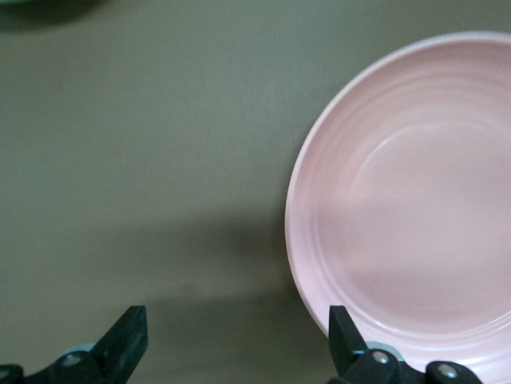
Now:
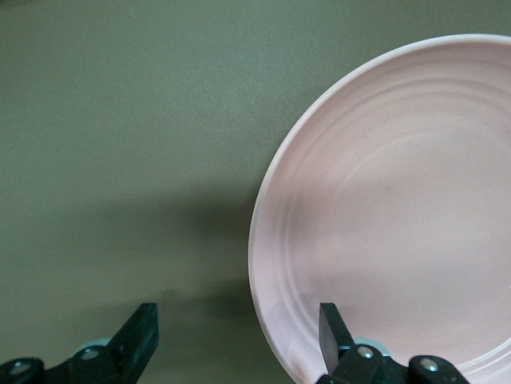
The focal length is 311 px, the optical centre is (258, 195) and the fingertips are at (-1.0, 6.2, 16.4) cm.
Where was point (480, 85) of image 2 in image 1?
[477, 77]
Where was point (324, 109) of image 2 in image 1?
[339, 107]
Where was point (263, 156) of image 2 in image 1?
[285, 163]
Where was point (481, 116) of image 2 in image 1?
[479, 104]
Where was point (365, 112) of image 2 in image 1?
[376, 106]
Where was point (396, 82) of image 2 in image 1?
[402, 79]
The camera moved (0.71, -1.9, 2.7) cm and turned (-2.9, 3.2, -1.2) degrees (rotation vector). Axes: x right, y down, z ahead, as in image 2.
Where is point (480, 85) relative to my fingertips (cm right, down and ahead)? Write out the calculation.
In image 1: (477, 77)
Lens distortion: small, but the shift is too small to rely on once the turn is undone
Depth by eye: about 15.1 cm
Right of the camera = (x - centre x) * depth / focal length = (480 - 258) * 15.1 / 311 = 10.8 cm
Down from the camera = (y - centre y) * depth / focal length = (85 - 195) * 15.1 / 311 = -5.3 cm
From the fingertips = (right, down, depth) - fingertips = (10.8, -5.3, 15.1) - (-1.0, 6.2, 16.4) = (11.8, -11.5, -1.3) cm
Between the fingers? no
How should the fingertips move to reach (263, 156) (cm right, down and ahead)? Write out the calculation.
In image 1: (285, 163)
Lens distortion: small
Corrected for the turn = (285, 163) rotated by (2.9, -3.2, 1.2) degrees = (269, 148)
Parallax in y = 148 - 156 = -8 px, too small to triangulate
Depth by eye: about 16.2 cm
Right of the camera = (x - centre x) * depth / focal length = (263 - 258) * 16.2 / 311 = 0.3 cm
Down from the camera = (y - centre y) * depth / focal length = (156 - 195) * 16.2 / 311 = -2.0 cm
From the fingertips = (right, down, depth) - fingertips = (0.3, -2.0, 16.2) - (-1.0, 6.2, 16.4) = (1.3, -8.2, -0.2) cm
Between the fingers? no
